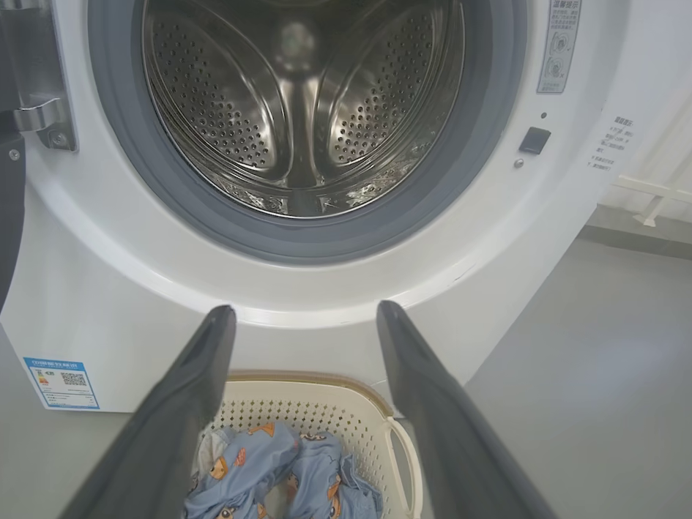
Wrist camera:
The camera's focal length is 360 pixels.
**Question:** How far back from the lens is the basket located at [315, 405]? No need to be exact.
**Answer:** 0.48 meters.

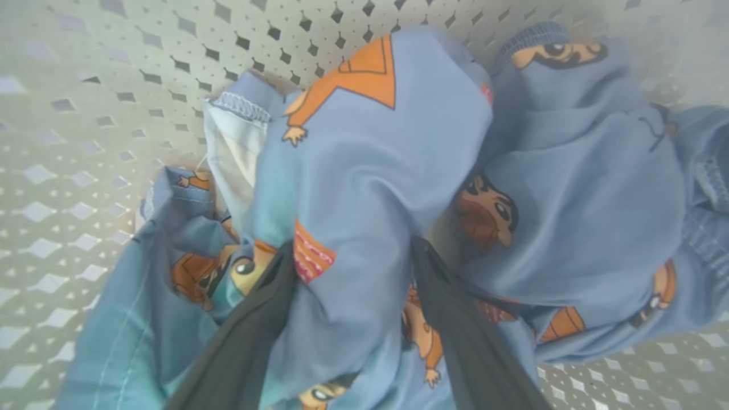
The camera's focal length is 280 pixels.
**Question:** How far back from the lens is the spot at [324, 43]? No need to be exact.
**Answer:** 0.09 meters.

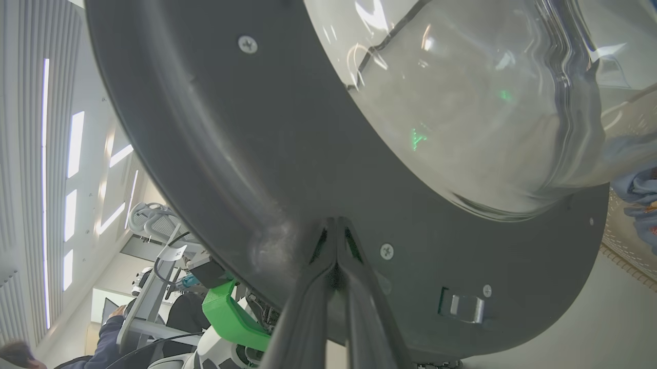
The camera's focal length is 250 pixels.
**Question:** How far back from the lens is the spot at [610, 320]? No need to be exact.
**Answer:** 0.35 meters.

